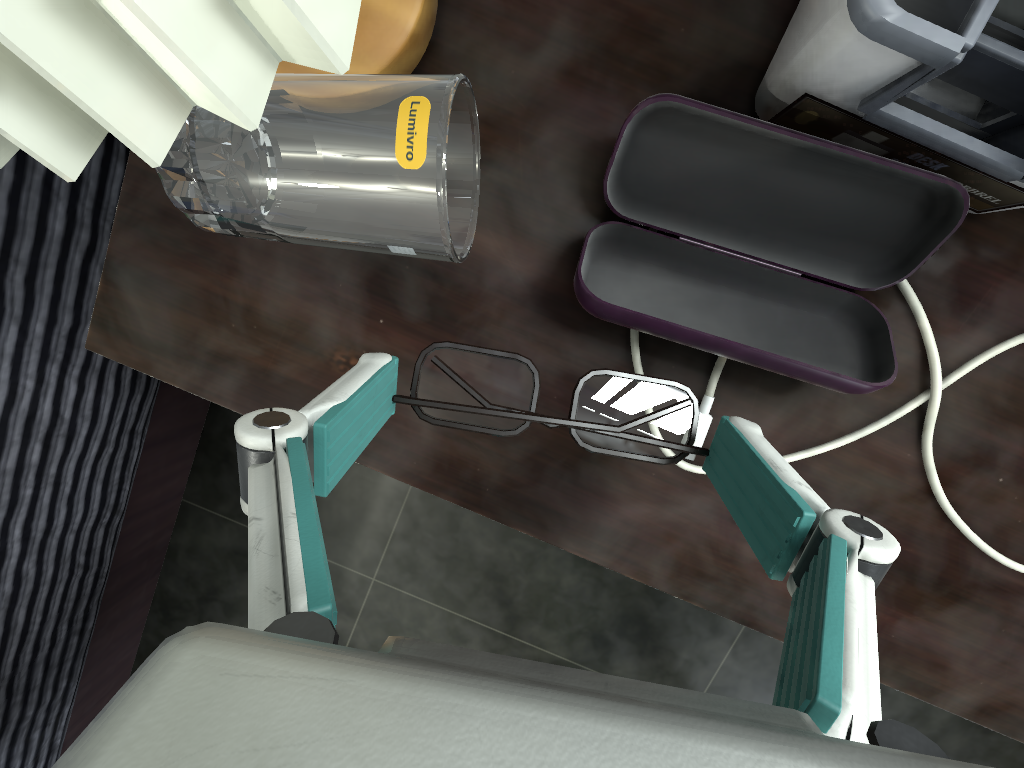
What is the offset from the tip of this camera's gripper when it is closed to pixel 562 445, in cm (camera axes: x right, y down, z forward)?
(1.2, 2.0, 8.0)

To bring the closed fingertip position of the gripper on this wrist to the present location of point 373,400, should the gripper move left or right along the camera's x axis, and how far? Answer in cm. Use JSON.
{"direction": "left", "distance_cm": 6.3}

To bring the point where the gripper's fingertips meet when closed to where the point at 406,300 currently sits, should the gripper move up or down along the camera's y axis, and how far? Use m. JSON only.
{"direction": "up", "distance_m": 0.059}

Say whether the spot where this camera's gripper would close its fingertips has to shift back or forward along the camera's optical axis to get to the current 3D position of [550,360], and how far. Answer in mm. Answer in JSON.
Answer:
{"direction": "forward", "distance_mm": 72}

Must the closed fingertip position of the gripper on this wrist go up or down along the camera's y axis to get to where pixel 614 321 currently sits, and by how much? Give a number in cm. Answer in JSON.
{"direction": "up", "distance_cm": 4.2}

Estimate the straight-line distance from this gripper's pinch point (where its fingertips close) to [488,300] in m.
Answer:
0.09

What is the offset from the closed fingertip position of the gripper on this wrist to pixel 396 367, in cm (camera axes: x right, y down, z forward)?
(-5.9, -2.0, 0.0)

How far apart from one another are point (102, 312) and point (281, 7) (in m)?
0.27

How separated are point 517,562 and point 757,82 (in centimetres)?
70.8

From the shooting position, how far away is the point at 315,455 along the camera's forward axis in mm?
124

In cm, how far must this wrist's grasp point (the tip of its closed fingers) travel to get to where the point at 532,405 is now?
1.2

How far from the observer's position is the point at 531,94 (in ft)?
0.72

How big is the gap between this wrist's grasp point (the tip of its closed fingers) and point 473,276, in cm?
10.3

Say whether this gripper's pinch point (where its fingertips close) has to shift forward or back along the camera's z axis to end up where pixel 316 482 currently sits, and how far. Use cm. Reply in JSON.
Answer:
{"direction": "back", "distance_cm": 4.4}

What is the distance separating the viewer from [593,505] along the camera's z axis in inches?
10.09

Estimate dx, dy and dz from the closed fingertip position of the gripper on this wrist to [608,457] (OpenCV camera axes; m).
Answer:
(0.038, 0.027, 0.080)

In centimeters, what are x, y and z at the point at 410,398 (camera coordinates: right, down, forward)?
(-3.9, 0.6, 17.2)

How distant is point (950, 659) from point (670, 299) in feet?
0.88

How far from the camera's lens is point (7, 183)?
28.6 cm

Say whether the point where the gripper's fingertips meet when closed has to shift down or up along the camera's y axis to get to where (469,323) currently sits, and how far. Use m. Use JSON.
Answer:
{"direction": "up", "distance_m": 0.046}
